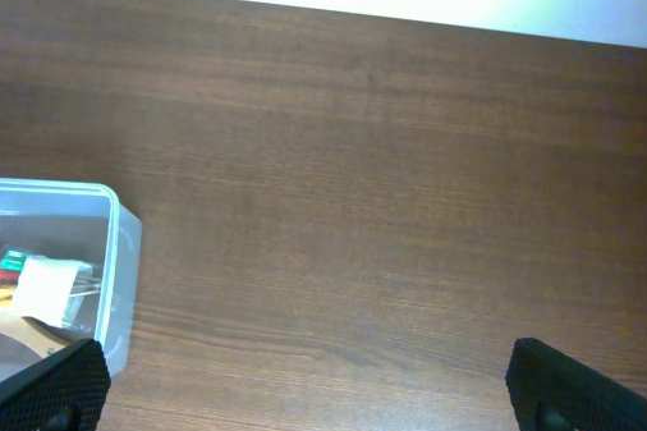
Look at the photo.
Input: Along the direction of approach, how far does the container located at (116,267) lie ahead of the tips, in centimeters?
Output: approximately 24 cm
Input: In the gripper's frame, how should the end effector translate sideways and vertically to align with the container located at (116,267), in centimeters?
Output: left: 17 cm, down: 13 cm
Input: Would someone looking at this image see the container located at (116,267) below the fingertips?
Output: no
